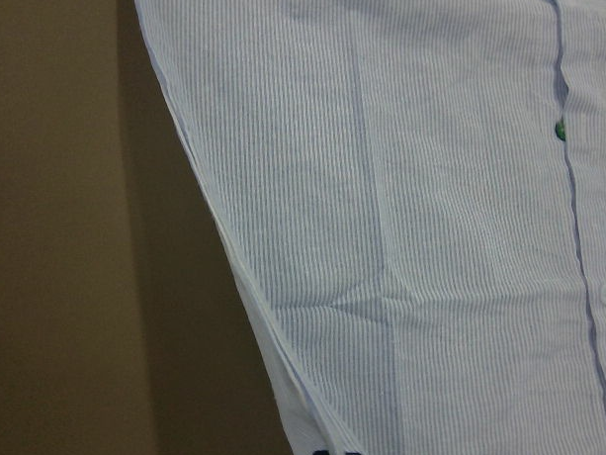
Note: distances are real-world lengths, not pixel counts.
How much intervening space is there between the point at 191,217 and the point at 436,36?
189 mm

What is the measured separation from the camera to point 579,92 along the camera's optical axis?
304 mm

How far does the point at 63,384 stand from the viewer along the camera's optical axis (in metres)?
0.204

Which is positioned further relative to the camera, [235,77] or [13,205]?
[235,77]

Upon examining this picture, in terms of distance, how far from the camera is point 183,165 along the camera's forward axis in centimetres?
23.8

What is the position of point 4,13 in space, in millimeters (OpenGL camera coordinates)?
(-153, 110, -237)

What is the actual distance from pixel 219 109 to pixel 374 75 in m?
0.094

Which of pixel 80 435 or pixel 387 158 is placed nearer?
pixel 80 435

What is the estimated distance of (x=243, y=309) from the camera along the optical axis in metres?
0.228

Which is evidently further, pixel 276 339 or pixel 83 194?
pixel 83 194

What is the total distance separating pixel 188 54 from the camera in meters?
0.252

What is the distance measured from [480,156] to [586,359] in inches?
5.21

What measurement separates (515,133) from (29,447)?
307 mm

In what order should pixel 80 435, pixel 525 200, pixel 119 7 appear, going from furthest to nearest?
pixel 525 200 → pixel 119 7 → pixel 80 435

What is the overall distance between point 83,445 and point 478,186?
0.246 metres

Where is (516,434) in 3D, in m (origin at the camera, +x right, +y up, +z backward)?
(0.114, -0.110, -0.242)

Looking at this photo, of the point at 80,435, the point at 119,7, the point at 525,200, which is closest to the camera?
the point at 80,435

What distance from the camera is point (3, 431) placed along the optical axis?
0.639 feet

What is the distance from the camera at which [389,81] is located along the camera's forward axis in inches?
10.87

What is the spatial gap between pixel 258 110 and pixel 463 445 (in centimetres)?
20.7

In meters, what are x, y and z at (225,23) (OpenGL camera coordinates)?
(-0.043, 0.115, -0.261)

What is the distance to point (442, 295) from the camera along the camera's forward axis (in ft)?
0.817

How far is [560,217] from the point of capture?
28.2 centimetres
